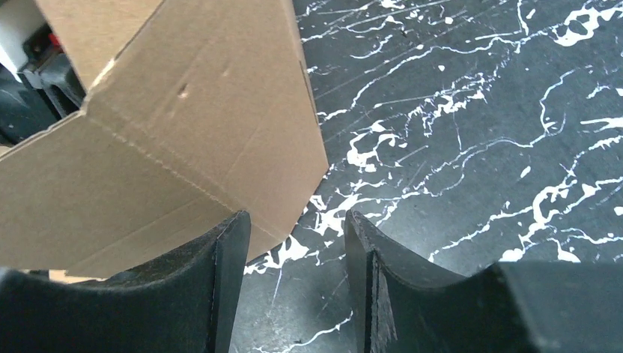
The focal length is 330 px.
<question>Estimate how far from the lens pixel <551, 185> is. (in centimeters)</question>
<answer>approx. 22.0 cm</answer>
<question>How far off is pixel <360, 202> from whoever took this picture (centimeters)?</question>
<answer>approx. 23.6 cm</answer>
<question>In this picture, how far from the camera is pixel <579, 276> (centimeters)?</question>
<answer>approx. 3.3 cm</answer>
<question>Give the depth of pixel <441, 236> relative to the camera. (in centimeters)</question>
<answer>approx. 22.0 cm</answer>
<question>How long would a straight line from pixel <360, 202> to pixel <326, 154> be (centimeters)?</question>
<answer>approx. 4.6 cm</answer>
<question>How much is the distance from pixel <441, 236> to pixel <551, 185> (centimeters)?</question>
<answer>approx. 8.4 cm</answer>
